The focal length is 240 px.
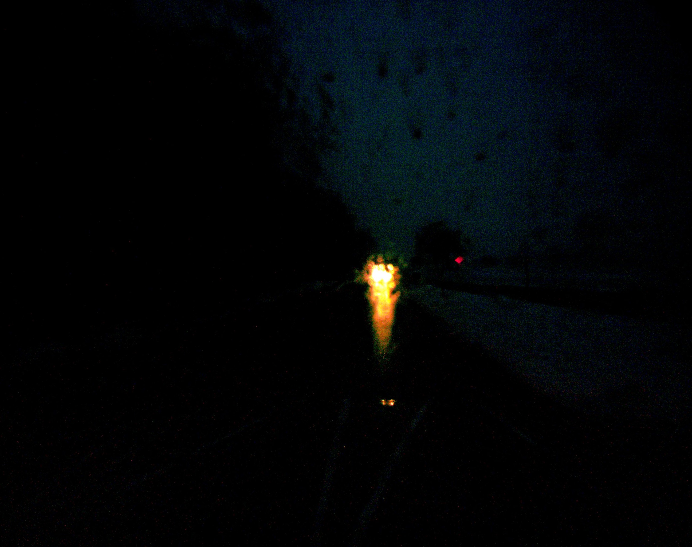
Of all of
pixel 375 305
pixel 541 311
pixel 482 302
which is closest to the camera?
pixel 541 311

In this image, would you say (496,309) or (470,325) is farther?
(496,309)

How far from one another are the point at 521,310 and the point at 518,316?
1.10 m

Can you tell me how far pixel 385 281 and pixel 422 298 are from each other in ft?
59.4

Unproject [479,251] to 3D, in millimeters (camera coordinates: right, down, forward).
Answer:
(13896, -2537, 25558)

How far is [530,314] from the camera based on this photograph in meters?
7.25

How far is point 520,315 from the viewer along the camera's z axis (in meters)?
6.86

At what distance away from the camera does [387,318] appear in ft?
28.6

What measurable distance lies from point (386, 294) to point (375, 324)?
909cm

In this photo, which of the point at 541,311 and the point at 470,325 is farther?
the point at 541,311

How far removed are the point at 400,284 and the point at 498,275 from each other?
1016cm

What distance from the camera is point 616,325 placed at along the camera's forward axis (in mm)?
5405

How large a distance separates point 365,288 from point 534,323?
53.3ft

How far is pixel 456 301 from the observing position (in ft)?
33.7

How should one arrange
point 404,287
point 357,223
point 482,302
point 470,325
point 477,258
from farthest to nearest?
point 357,223, point 477,258, point 404,287, point 482,302, point 470,325

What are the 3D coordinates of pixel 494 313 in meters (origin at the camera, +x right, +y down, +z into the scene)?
(4.65, 1.17, 7.71)

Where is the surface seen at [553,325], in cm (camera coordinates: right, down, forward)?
(486, 117, 574)

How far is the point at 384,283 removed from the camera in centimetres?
2745

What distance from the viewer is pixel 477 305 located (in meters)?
9.24

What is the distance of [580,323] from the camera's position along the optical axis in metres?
5.83

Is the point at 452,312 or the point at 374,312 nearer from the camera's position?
the point at 452,312

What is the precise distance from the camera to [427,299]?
11896mm

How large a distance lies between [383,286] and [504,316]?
54.8 feet
